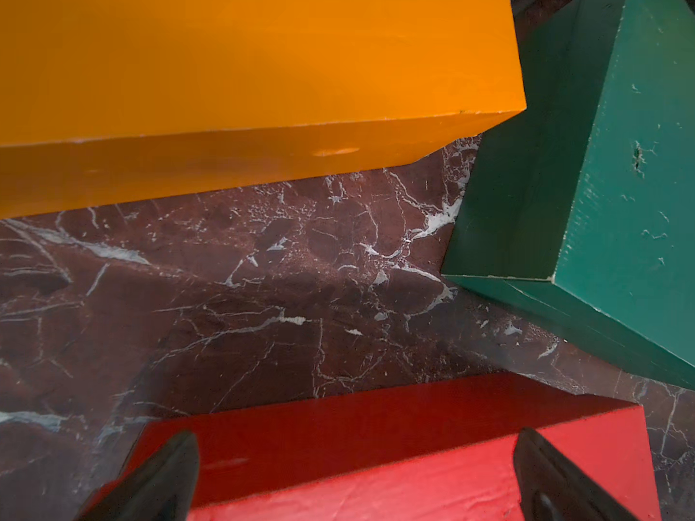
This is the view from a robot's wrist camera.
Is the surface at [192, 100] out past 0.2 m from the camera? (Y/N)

N

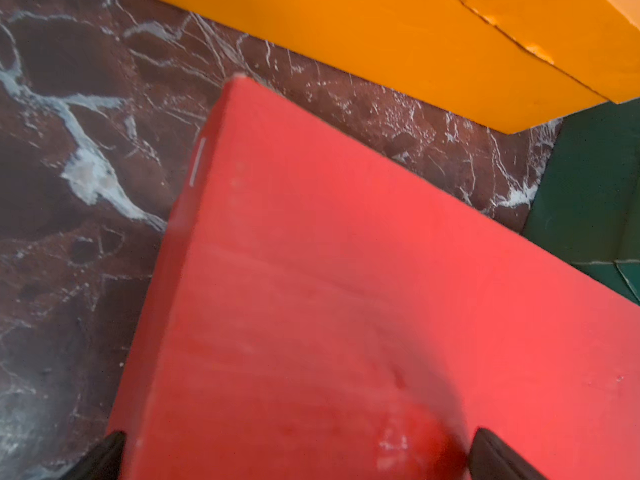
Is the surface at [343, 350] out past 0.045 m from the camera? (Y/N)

Y

